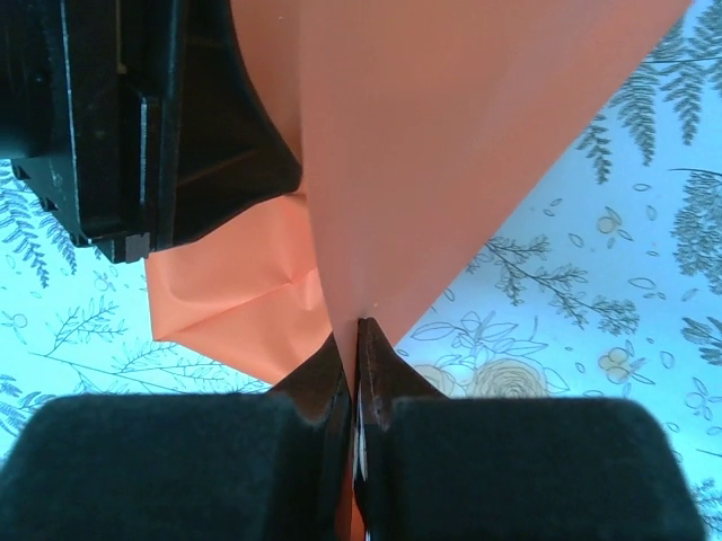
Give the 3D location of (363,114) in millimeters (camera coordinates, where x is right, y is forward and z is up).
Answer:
(0, 177, 62)

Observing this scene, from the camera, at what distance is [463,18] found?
0.17 meters

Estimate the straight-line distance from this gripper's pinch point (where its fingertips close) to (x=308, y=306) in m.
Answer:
0.07

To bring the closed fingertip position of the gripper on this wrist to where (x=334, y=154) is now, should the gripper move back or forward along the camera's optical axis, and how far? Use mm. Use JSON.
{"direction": "forward", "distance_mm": 30}

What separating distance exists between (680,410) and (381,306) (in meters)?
0.15

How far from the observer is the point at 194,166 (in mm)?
140

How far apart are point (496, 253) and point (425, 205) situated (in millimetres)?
46

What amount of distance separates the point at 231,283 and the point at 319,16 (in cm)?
12.5

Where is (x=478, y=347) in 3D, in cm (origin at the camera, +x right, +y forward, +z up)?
(5.6, 21.6, -3.8)

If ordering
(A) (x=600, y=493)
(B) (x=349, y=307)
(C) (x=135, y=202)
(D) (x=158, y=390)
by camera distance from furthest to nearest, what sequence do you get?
(D) (x=158, y=390), (B) (x=349, y=307), (C) (x=135, y=202), (A) (x=600, y=493)

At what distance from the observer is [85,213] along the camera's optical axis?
0.363 ft

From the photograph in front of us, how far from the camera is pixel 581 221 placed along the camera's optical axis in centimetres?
20.1

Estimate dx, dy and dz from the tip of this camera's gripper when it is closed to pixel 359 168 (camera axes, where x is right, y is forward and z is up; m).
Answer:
(0.000, 0.030, 0.060)

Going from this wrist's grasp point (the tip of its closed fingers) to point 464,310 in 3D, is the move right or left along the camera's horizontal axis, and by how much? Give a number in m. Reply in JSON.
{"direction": "right", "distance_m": 0.050}

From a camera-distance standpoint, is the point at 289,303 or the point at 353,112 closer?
the point at 353,112

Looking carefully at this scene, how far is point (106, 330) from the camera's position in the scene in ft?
0.79

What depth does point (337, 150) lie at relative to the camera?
0.18m

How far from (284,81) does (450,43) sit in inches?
2.67

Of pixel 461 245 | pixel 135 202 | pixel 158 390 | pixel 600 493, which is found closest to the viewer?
pixel 600 493

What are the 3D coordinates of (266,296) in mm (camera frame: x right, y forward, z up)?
(-47, 217, -14)

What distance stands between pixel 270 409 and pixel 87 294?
248 mm

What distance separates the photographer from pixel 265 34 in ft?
0.59

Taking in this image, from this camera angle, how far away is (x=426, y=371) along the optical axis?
22.1 cm

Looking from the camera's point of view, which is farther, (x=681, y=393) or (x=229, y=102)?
(x=681, y=393)

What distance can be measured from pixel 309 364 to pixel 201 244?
140 millimetres

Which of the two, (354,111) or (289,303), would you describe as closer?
(354,111)

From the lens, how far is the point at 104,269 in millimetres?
235
